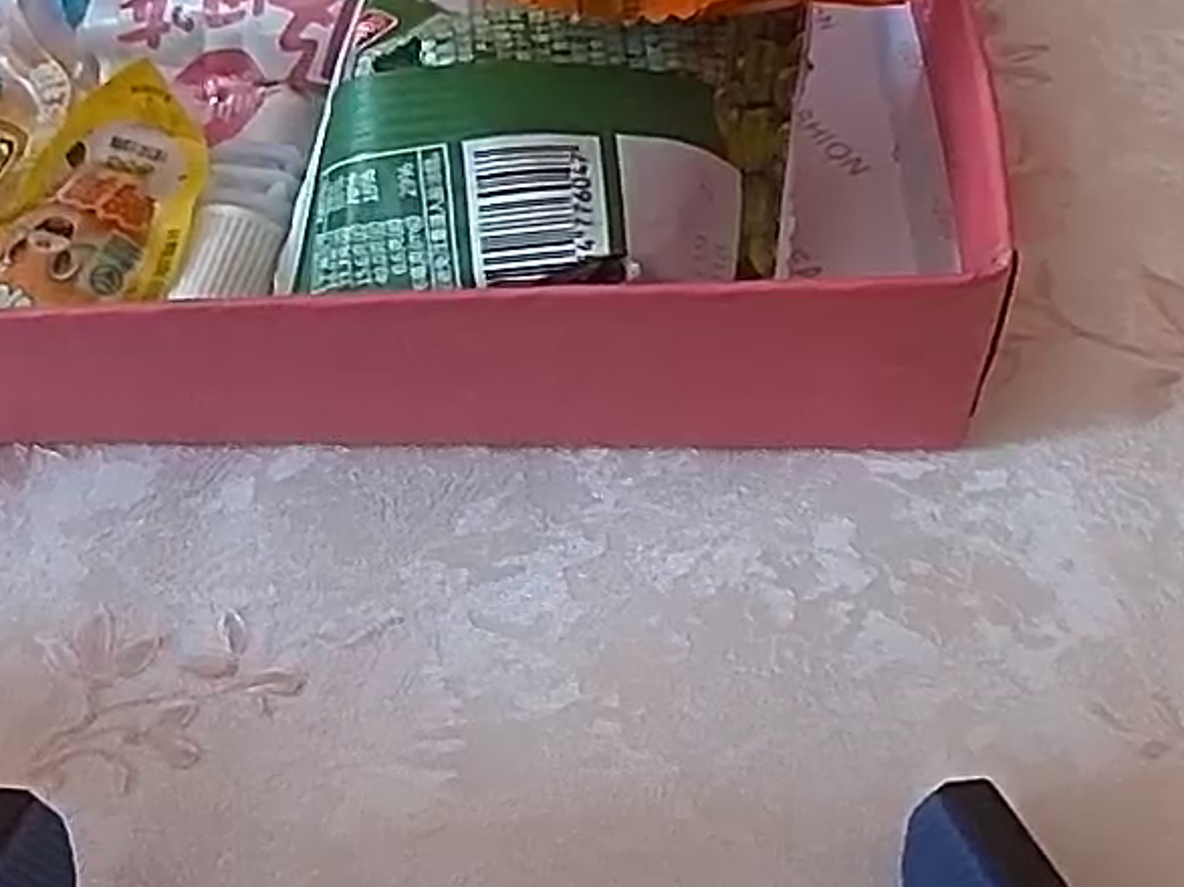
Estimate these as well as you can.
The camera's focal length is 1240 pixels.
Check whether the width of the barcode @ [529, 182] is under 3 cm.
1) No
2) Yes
2)
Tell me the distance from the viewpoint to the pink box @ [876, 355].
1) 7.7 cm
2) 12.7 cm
2)
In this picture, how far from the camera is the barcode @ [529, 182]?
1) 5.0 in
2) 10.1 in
1)
